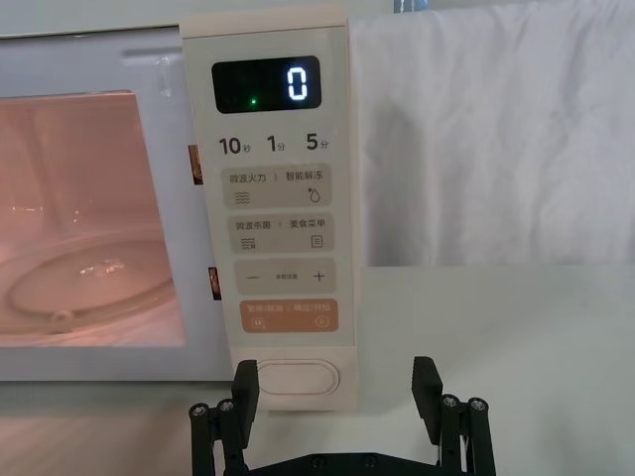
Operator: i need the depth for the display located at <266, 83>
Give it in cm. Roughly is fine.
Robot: 19 centimetres
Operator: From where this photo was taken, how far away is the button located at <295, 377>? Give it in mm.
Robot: 253 millimetres
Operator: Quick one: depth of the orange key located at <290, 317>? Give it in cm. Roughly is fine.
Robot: 24 centimetres
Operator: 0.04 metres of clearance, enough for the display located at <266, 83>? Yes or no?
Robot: yes
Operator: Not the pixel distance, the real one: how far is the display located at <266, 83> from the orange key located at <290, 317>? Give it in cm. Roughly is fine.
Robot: 13 centimetres
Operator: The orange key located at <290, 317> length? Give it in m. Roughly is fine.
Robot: 0.06 metres
